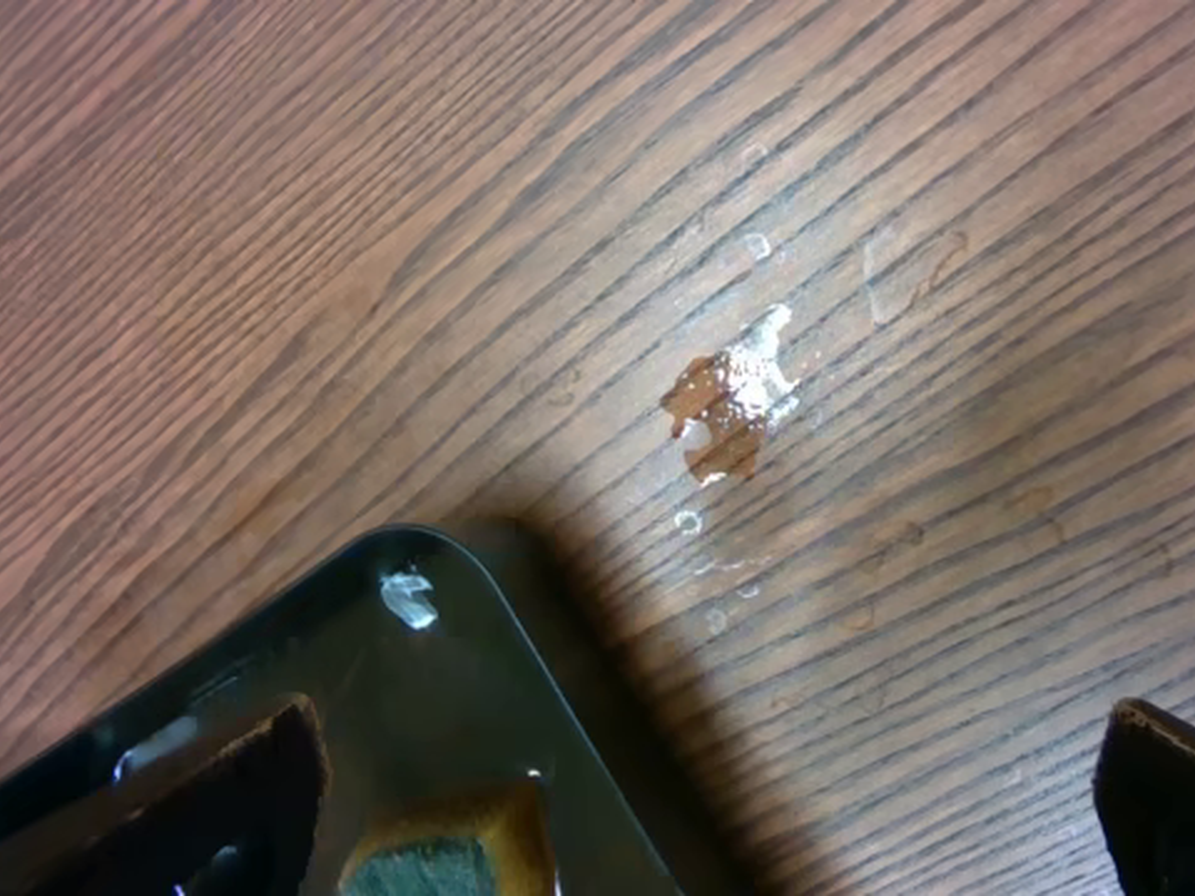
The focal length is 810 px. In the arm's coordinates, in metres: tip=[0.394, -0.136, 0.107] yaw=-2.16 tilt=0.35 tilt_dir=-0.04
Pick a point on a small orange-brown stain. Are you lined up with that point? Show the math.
Small orange-brown stain: pixel (723, 419)
Where the gripper would land: (792, 526)
Offset right in the image ≈ -0.018 m
Offset up in the image ≈ 0.027 m
Image right, in the arm's axes = (cos(yaw), sin(yaw)) = (cos(-2.16), sin(-2.16)) = (-0.556, -0.831)
Image up, in the arm's axes = (-sin(yaw), cos(yaw)) = (0.831, -0.556)
Move = offset right × image right + offset up × image up = -0.018 × (-0.556, -0.831) + 0.027 × (0.831, -0.556) = (0.032, 0.000) m
New position = tip + move = (0.394, -0.136) + (0.032, 0.000) = (0.426, -0.136) m
Distance to move = √(0.032² + 0.000²) = 0.032 m
Lined up (within 0.02 m)? 0.032 ≥ 0.02, so no
